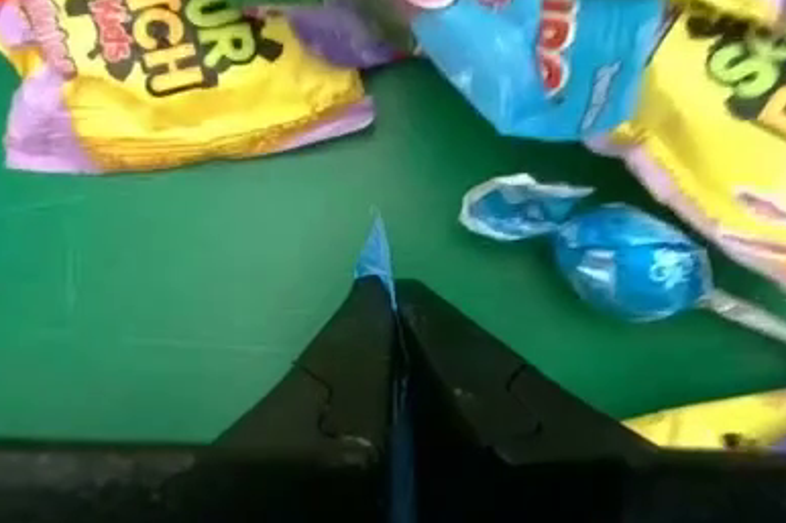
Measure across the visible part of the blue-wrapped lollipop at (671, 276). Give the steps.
Real size ≈ 1.5 cm
Edge pixels: (650, 320), (691, 238)
Size in pixels = sqrt((691 - 650)^2 + (320 - 238)^2) = 92 px
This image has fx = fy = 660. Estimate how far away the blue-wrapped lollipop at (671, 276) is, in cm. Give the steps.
Depth = focal length * real size / size in pixels = 660 * 1.5 / 92 = 10.8 cm
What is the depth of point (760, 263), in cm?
10.5
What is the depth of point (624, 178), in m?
0.126
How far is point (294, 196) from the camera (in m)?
0.133
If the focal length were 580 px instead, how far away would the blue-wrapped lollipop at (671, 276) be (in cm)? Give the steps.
Depth = focal length * real size / size in pixels = 580 * 1.5 / 92 = 9.5 cm
